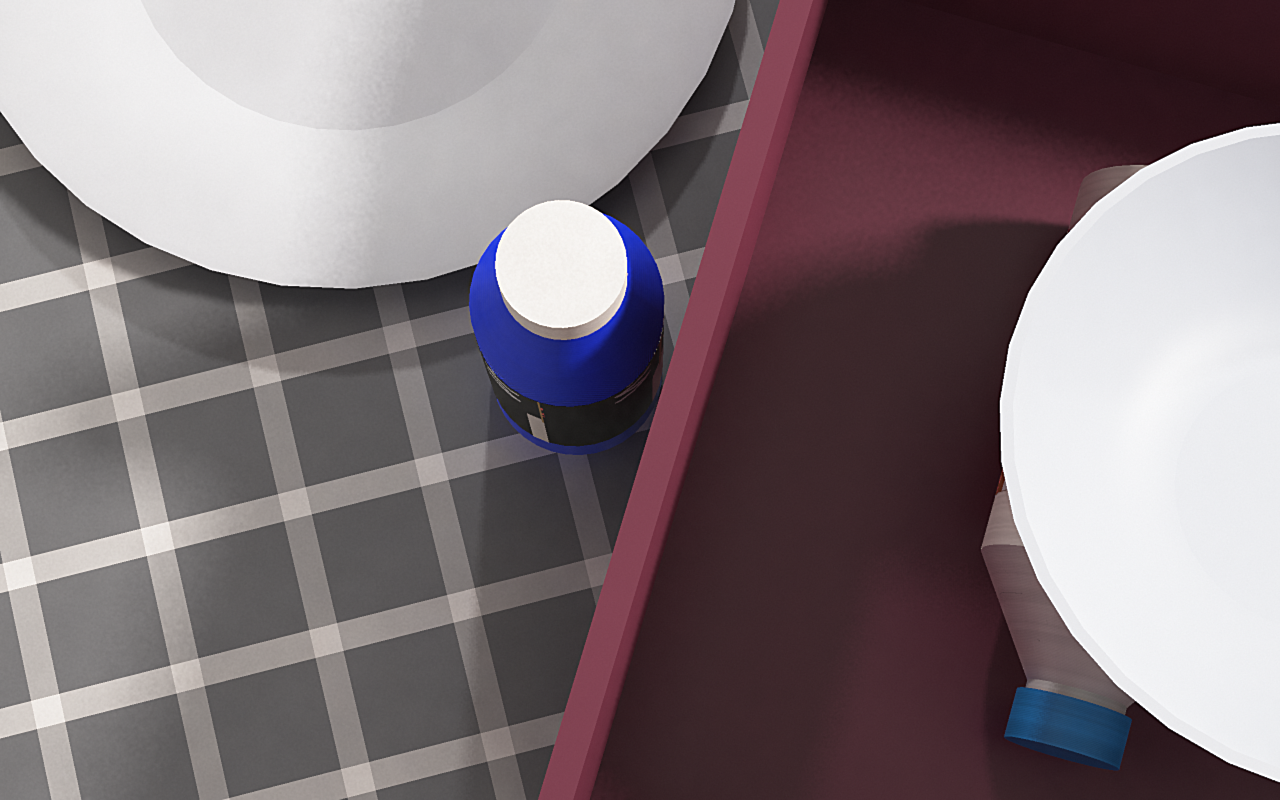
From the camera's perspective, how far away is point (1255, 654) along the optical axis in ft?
1.833

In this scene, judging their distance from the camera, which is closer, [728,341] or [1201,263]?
[1201,263]

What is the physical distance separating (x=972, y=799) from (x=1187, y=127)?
199 millimetres

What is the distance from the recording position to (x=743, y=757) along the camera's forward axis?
0.636 meters

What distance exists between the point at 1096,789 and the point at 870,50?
0.708 feet

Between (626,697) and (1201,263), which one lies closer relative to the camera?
(1201,263)

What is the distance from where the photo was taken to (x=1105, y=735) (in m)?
0.591

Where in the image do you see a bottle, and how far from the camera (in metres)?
(570, 327), 0.536 metres

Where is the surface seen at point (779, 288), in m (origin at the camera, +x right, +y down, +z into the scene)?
(0.039, -0.031, 0.660)

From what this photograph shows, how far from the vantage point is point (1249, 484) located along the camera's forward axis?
0.575 metres

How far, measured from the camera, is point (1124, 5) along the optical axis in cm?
63.4

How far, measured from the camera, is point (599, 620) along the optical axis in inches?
20.72

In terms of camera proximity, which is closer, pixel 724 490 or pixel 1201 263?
pixel 1201 263

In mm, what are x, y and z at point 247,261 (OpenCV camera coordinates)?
(-108, -38, 650)

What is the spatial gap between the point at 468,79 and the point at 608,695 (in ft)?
0.676

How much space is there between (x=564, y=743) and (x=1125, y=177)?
0.701 feet

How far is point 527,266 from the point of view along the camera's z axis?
53.8 centimetres

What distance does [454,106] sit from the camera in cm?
66.9
